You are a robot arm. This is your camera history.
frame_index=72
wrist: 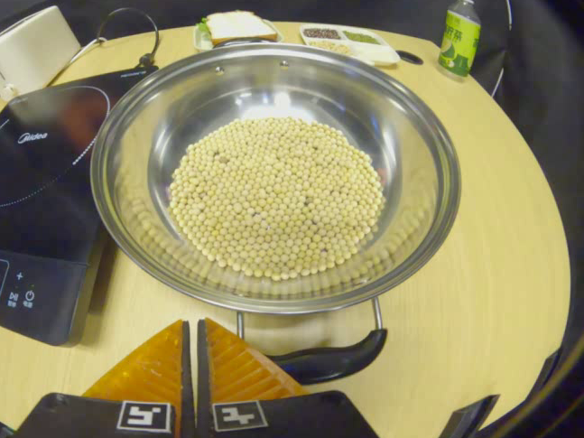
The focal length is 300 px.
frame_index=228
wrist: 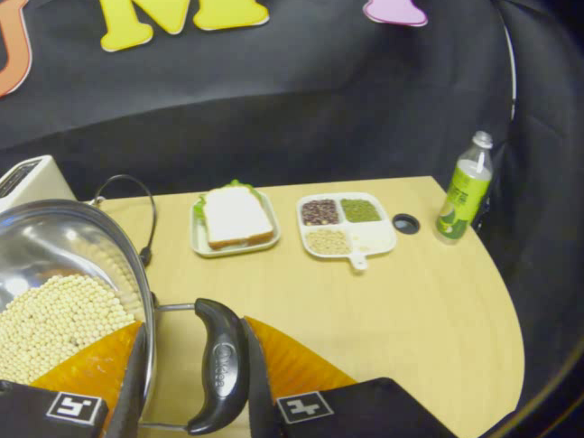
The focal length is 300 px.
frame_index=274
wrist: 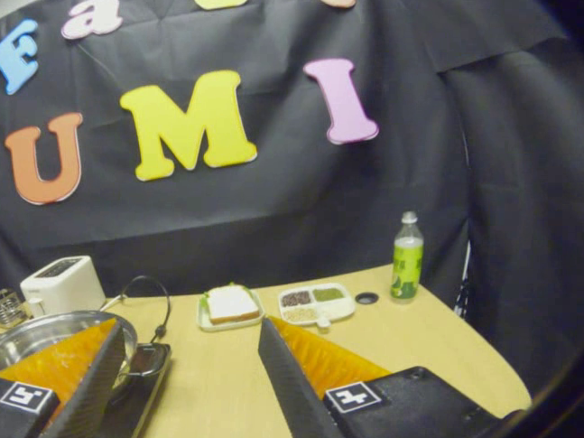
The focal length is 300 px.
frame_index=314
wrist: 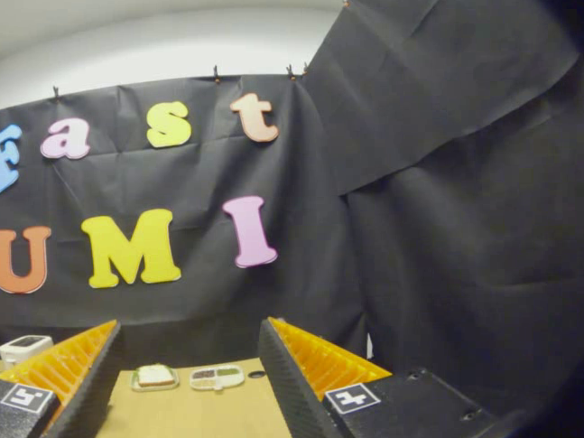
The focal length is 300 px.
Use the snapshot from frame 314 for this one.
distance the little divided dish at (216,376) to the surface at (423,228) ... 0.813 metres
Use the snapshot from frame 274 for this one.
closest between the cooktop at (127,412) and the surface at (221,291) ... The cooktop at (127,412)
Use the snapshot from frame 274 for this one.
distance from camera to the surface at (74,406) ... 0.053 metres
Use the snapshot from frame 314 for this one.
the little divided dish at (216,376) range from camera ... 0.752 metres
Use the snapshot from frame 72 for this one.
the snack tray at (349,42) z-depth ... 0.423 metres
